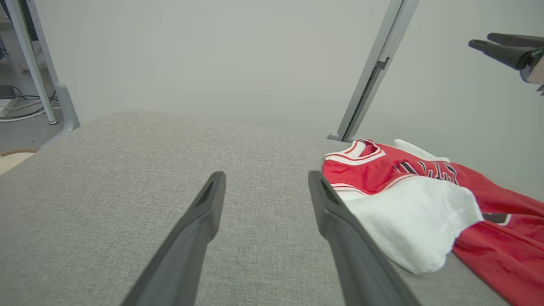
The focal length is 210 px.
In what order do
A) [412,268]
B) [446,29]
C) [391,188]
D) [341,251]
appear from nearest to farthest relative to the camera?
[341,251], [412,268], [391,188], [446,29]

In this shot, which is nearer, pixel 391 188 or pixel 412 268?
pixel 412 268

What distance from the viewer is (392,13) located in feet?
1.74

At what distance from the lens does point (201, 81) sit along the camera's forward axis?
65.3cm

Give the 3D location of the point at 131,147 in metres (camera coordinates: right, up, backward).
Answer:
(-0.188, 0.020, -0.274)

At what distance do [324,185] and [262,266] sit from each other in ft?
0.37

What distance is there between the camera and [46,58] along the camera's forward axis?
24.47 inches

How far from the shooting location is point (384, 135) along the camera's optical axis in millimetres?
728

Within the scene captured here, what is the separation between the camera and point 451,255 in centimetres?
21.0

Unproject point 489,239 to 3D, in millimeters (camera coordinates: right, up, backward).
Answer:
(237, -85, -214)

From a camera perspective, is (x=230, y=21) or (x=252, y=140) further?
(x=230, y=21)

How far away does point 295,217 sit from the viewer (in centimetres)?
21.6

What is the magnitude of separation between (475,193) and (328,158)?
0.658 feet

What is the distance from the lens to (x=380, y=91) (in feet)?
2.11

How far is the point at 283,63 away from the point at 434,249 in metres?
0.58

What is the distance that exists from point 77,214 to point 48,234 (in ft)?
0.08

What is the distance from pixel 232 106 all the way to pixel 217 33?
21.4cm

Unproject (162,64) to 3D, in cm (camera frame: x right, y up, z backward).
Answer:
(-33.5, 29.9, -62.7)

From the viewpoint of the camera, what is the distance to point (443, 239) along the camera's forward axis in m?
0.18

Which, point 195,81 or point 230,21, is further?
point 195,81

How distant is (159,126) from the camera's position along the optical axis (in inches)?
13.31

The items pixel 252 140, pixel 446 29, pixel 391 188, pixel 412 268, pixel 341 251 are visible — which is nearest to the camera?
pixel 341 251

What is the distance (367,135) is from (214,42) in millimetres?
575
